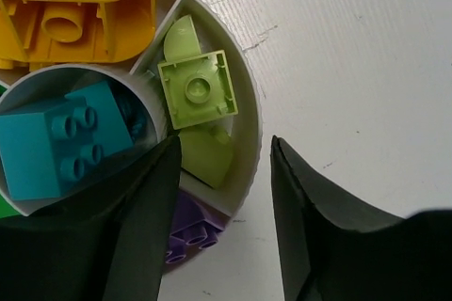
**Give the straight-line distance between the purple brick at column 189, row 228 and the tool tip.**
3.7 centimeters.

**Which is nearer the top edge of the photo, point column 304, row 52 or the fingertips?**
Point column 304, row 52.

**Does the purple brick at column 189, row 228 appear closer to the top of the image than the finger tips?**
No.

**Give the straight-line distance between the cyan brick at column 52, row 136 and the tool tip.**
6.3 centimeters.

